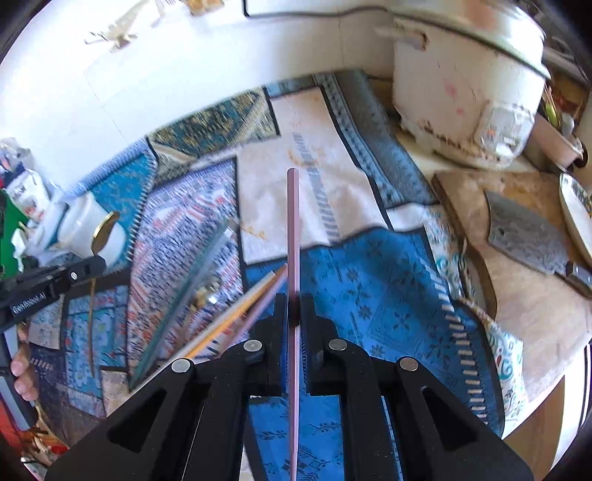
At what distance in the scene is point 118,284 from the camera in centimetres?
25.8

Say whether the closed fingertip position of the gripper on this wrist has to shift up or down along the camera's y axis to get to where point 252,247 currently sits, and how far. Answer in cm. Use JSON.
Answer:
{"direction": "up", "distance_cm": 3.3}

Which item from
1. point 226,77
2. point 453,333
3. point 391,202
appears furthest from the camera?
point 226,77

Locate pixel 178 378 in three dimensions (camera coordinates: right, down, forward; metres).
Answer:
(-0.034, 0.041, 0.055)

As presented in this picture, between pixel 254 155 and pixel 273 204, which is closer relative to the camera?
pixel 273 204

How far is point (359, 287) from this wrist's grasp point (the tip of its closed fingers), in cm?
9.9

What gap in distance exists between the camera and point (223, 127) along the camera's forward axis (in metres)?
0.36

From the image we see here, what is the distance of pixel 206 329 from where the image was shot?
0.680 ft

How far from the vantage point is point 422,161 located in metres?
0.27

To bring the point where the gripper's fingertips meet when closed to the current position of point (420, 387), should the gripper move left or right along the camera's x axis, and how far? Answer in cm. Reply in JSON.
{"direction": "right", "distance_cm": 3.7}

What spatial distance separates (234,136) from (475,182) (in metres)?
0.39

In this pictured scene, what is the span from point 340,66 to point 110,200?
1.725 ft

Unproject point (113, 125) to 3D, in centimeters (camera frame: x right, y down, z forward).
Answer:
(-34.5, -23.2, 30.0)

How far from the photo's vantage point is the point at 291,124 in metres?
0.35

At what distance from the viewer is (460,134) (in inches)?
8.03

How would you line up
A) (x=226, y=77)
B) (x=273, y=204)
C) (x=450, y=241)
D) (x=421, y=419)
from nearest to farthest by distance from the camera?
(x=421, y=419), (x=450, y=241), (x=273, y=204), (x=226, y=77)

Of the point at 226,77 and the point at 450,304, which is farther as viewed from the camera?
the point at 226,77

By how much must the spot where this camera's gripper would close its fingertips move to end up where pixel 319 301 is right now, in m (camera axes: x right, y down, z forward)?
(0.026, 0.015, 0.072)

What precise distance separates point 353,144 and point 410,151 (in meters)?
0.09

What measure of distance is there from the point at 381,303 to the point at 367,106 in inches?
11.73

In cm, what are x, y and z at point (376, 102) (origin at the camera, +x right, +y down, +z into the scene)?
(13.9, -22.7, 29.4)

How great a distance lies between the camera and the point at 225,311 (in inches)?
8.49

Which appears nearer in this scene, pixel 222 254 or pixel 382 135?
pixel 222 254

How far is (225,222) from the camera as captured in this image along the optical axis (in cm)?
27.2

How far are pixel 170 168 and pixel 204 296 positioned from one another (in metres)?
0.28

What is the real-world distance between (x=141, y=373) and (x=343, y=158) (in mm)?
379

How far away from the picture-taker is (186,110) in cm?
33.3
